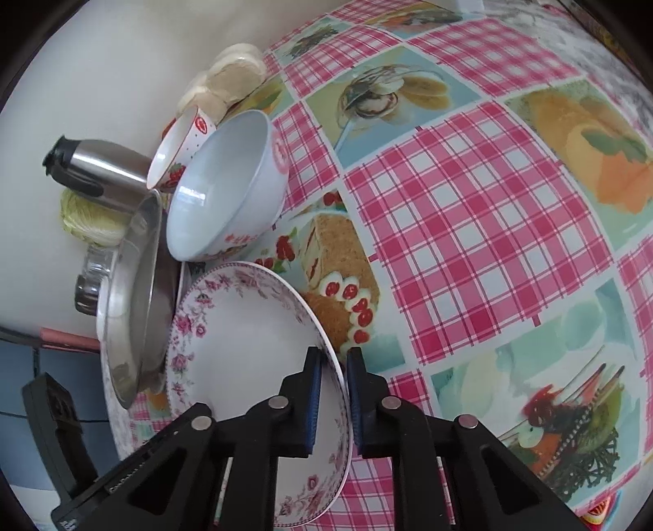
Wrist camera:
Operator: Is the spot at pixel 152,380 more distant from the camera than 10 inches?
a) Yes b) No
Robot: b
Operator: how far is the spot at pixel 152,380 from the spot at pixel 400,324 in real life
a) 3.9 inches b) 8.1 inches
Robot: b
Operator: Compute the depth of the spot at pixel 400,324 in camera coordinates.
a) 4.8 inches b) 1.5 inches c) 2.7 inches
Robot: a
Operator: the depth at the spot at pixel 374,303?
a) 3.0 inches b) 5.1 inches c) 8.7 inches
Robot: b
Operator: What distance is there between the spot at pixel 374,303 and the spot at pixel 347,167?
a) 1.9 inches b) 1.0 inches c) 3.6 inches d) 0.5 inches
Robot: c
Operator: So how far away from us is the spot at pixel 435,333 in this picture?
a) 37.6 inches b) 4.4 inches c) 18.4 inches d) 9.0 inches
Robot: b
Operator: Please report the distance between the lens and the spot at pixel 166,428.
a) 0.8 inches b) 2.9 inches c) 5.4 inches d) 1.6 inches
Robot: c
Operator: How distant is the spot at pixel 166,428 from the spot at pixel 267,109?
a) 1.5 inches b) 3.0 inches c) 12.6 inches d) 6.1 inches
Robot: c
